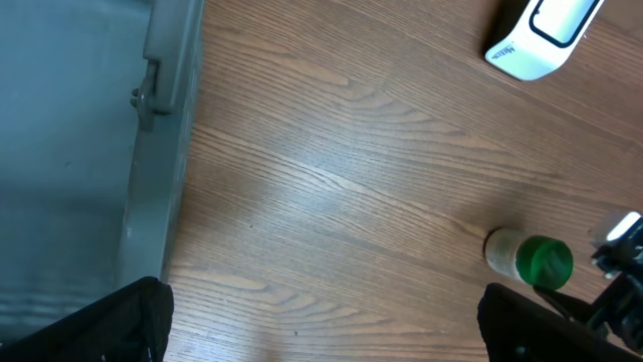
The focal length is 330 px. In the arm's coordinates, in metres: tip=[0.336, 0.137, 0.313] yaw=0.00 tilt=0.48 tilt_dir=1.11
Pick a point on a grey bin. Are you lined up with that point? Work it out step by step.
Grey bin: at (94, 151)
Spot straight below the gripper: (263, 201)
Error right in the image ≈ -0.186 m
Error up in the image ≈ 0.058 m
Image right, in the arm's axes = (cos(yaw), sin(yaw)) = (cos(0.00), sin(0.00)) = (1.000, 0.000)
Image up, in the arm's axes = (-sin(yaw), cos(yaw)) = (0.000, 1.000)
Move = error right · image right + error up · image up = -0.186 · (1.000, 0.000) + 0.058 · (0.000, 1.000) = (-0.186, 0.058) m
New position = tip + move = (0.336, 0.137) + (-0.186, 0.058) = (0.150, 0.195) m
Length of the move = √((-0.186)² + 0.058²) = 0.195 m
Lined up (within 0.02 m)? 0.195 ≥ 0.02, so no
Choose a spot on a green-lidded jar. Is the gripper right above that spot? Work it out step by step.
Green-lidded jar: at (532, 259)
Spot straight below the gripper: (263, 201)
Error right in the image ≈ 0.322 m
Error up in the image ≈ -0.068 m
Image right, in the arm's axes = (cos(yaw), sin(yaw)) = (cos(0.00), sin(0.00)) = (1.000, 0.000)
Image up, in the arm's axes = (-sin(yaw), cos(yaw)) = (0.000, 1.000)
Move = error right · image right + error up · image up = 0.322 · (1.000, 0.000) + (-0.068) · (0.000, 1.000) = (0.322, -0.068) m
New position = tip + move = (0.336, 0.137) + (0.322, -0.068) = (0.658, 0.069) m
Length of the move = √(0.322² + (-0.068)²) = 0.329 m
Lined up (within 0.02 m)? 0.329 ≥ 0.02, so no
